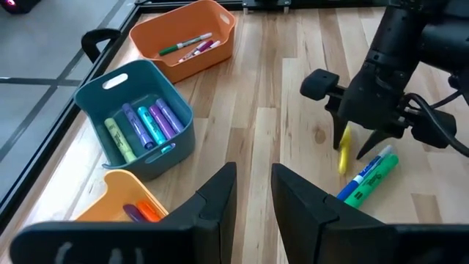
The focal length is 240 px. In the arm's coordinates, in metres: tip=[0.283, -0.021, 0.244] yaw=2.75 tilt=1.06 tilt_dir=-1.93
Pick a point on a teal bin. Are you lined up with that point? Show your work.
Teal bin: at (135, 84)
Where the gripper would land if lowered vertically: below the image
Gap right in the image: about -0.215 m
Gap up in the image: about 0.313 m
Image right, in the arm's axes = (cos(yaw), sin(yaw)) = (cos(2.75), sin(2.75)) = (-0.924, 0.382)
Image up, in the arm's axes = (-sin(yaw), cos(yaw)) = (-0.382, -0.924)
Move = gap right * image right + gap up * image up = -0.215 * (-0.924, 0.382) + 0.313 * (-0.382, -0.924) = (0.079, -0.371) m
Goal = tip + move = (0.283, -0.021) + (0.079, -0.371) = (0.362, -0.392) m
Length of the move = sqrt(0.079^2 + (-0.371)^2) = 0.379 m
Lined up (within 0.02 m)? 0.379 >= 0.02, so no
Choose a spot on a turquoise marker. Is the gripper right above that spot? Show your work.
Turquoise marker: at (149, 121)
Where the gripper would land if lowered vertically: below the image
Gap right in the image: about -0.180 m
Gap up in the image: about 0.237 m
Image right, in the arm's axes = (cos(yaw), sin(yaw)) = (cos(2.75), sin(2.75)) = (-0.924, 0.382)
Image up, in the arm's axes = (-sin(yaw), cos(yaw)) = (-0.382, -0.924)
Move = gap right * image right + gap up * image up = -0.180 * (-0.924, 0.382) + 0.237 * (-0.382, -0.924) = (0.076, -0.288) m
Goal = tip + move = (0.283, -0.021) + (0.076, -0.288) = (0.359, -0.309) m
Length of the move = sqrt(0.076^2 + (-0.288)^2) = 0.298 m
Lined up (within 0.02 m)? 0.298 >= 0.02, so no
